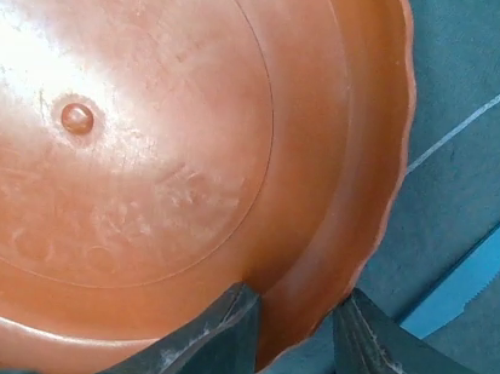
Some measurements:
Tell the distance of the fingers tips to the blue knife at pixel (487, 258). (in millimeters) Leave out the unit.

61

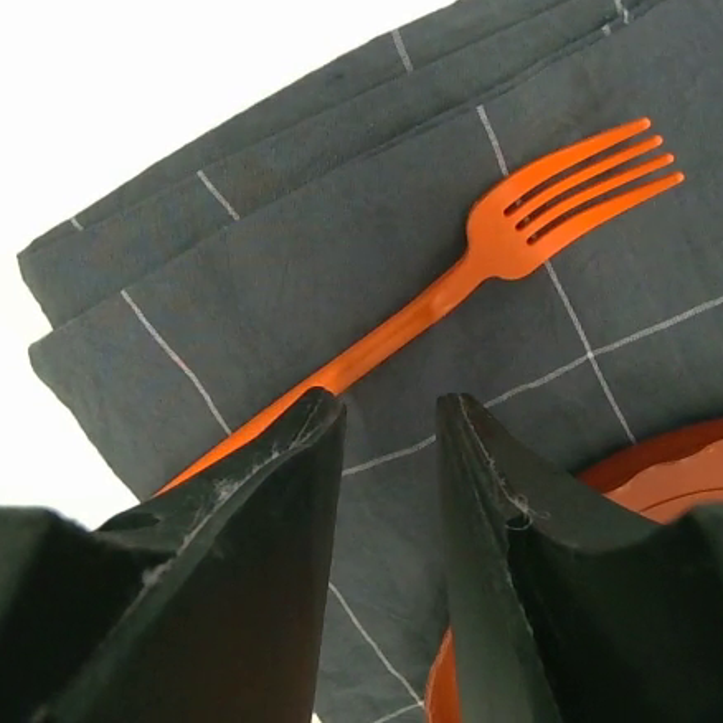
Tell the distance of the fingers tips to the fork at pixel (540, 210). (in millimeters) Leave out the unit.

59

